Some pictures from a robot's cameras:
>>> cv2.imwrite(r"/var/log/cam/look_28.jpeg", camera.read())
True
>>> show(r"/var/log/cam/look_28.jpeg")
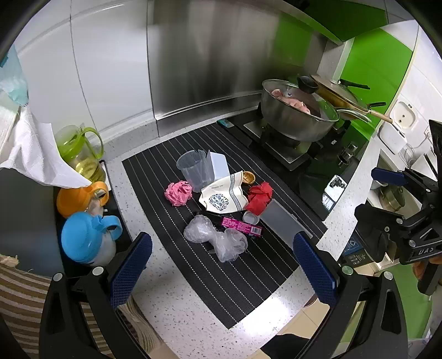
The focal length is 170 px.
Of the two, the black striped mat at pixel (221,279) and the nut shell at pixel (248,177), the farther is the nut shell.
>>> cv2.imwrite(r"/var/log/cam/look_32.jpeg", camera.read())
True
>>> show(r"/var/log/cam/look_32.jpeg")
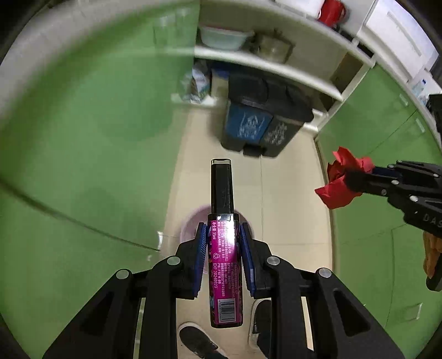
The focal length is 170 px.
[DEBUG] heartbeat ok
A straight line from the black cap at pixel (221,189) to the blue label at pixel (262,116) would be 65.1 centimeters long.
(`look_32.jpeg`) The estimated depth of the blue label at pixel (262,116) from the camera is 67.1 centimeters.
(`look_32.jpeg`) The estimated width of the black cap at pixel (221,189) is 1.5 centimeters.
